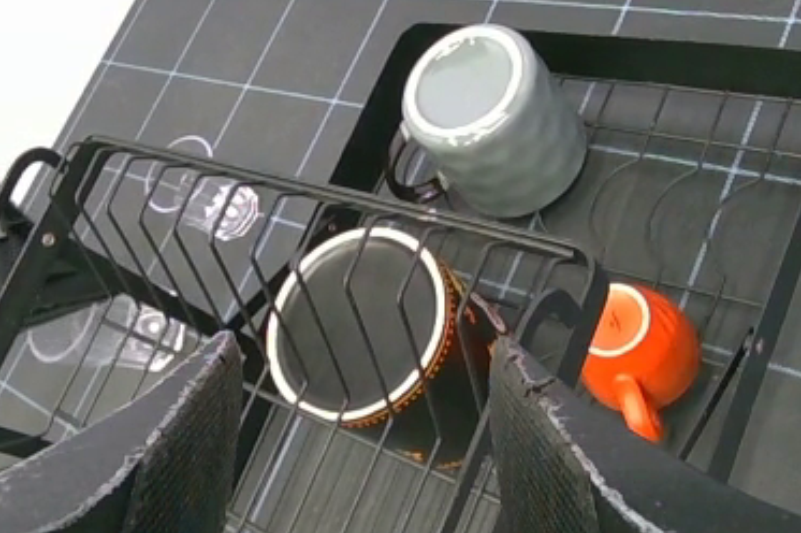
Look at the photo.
<question>If this photo were mirrored by mistake, on which side of the mug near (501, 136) would the orange cup appear, left or right?</question>
<answer>left</answer>
<question>If the mug drifted to the left in the image, would it gain clearance from the orange cup?</question>
<answer>yes</answer>
